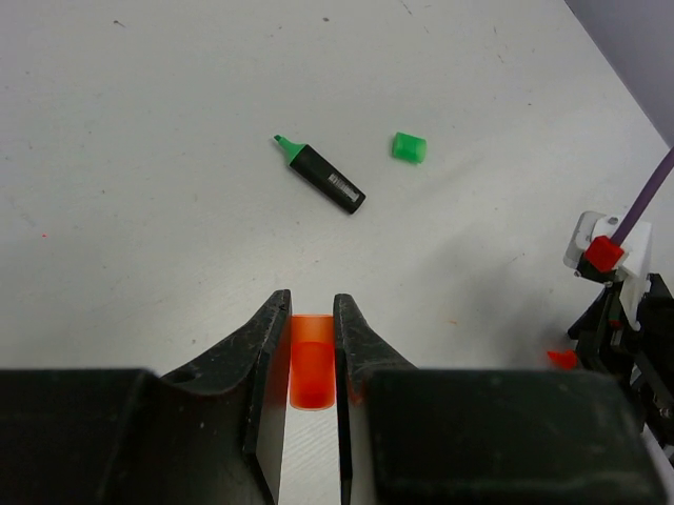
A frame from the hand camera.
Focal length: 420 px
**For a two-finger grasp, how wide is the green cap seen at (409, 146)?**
About 1.4 inches.

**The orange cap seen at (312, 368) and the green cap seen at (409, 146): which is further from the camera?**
The green cap.

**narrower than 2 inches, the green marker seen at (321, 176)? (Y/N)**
Y.

